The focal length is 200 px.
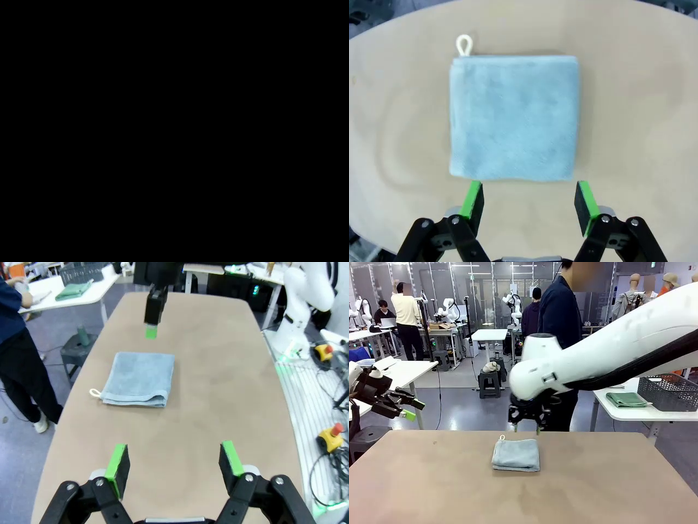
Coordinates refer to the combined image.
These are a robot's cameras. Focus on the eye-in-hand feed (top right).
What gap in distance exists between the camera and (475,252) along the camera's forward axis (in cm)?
7.5

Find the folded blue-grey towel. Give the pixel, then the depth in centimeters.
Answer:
(512, 117), 26.4 centimeters

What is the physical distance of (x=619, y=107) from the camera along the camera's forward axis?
25.3 centimetres

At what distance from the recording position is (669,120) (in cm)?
24.5

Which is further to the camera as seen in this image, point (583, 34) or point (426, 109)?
point (426, 109)

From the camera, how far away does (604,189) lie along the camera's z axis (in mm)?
287

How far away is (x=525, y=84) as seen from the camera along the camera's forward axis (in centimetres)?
25.0

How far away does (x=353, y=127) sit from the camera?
1.083 feet

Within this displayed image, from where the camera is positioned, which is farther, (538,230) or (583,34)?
(538,230)

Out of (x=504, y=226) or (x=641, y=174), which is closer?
(x=641, y=174)

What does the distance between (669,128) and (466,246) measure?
0.31 meters

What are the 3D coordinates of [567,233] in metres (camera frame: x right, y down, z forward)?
(0.078, 0.175, 0.317)

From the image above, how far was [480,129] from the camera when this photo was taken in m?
0.27

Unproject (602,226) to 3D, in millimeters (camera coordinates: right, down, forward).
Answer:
(40, 46, 88)

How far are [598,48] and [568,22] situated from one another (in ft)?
0.18

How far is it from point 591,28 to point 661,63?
0.386 feet

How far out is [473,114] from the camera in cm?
27.0

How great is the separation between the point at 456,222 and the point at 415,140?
268 millimetres

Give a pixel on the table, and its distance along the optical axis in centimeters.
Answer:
(643, 109), 24.9 centimeters
